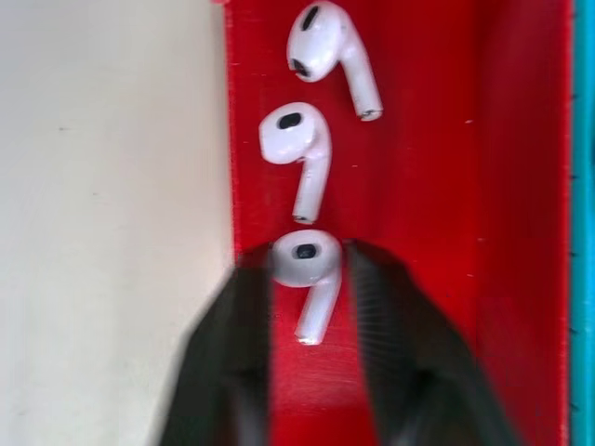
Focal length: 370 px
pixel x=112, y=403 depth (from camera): 0.134 meters.
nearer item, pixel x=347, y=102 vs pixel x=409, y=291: Pixel x=409, y=291.
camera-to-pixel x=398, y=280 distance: 0.074 meters.
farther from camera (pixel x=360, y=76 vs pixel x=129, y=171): Pixel x=129, y=171.
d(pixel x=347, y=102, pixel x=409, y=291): 0.067 meters.
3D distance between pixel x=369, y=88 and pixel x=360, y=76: 0.004 meters.
